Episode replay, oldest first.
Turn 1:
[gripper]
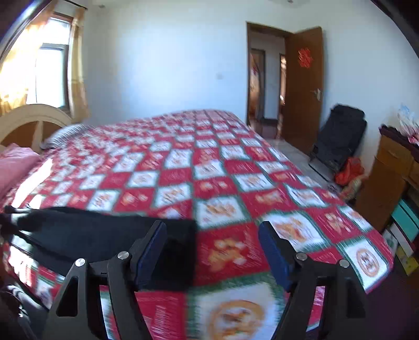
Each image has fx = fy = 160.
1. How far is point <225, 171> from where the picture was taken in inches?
15.8 inches.
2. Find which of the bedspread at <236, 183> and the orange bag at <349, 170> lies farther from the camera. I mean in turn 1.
The orange bag.
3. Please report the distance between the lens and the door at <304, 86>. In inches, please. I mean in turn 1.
65.7 inches.
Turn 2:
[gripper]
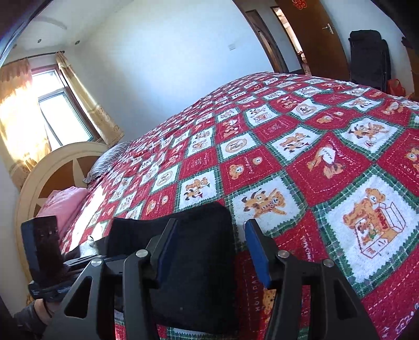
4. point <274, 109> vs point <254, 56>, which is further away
Point <254, 56>.
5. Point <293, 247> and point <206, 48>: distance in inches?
89.2 inches.
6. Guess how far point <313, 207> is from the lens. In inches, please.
5.1 inches.
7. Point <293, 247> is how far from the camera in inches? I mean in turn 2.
4.5 inches.
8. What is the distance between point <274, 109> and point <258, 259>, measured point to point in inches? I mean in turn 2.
15.9 inches.
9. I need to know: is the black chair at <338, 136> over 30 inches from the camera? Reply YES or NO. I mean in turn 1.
YES.
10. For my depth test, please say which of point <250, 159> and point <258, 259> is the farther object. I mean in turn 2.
Point <250, 159>.
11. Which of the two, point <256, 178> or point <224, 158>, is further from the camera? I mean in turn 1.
Point <224, 158>.
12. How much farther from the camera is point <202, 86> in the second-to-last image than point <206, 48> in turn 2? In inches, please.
15.4 inches.
